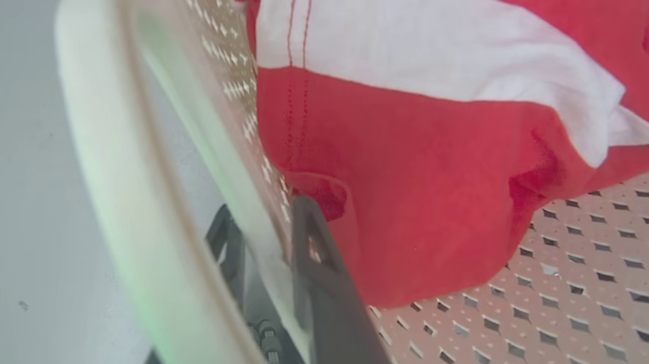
What's the distance to pixel column 25, row 147 from the camera position?
[A] 13 cm
[B] 29 cm
[C] 43 cm
[D] 20 cm
[C] 43 cm

Tell me the distance from the viewpoint to pixel column 66, row 193.
[A] 85 cm
[B] 45 cm
[B] 45 cm

What is the Euclidean distance between pixel column 12, row 241 and pixel column 25, row 147?
[A] 11 cm
[B] 6 cm
[C] 21 cm
[A] 11 cm

What's the distance to pixel column 33, row 87 from the camera position?
[A] 67 cm
[B] 42 cm
[B] 42 cm

Guess how far pixel column 60, row 323 is from the lens.
[A] 75 cm
[B] 117 cm
[C] 48 cm
[C] 48 cm

So how far away from us is pixel column 87, row 307 in this picture?
[A] 48 cm
[B] 78 cm
[C] 30 cm
[D] 18 cm
[A] 48 cm

How far off is pixel column 33, row 87 from pixel column 87, row 307?
[A] 27 cm
[B] 47 cm
[A] 27 cm

